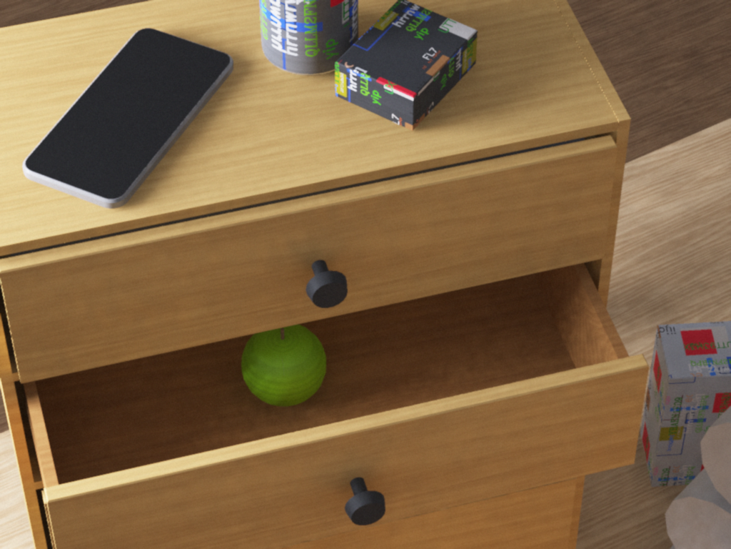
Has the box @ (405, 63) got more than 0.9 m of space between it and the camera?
yes
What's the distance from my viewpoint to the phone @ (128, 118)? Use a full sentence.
Measured from the camera, the phone @ (128, 118) is 1.3 m away.
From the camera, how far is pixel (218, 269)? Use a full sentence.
The depth of pixel (218, 269) is 1.3 m.
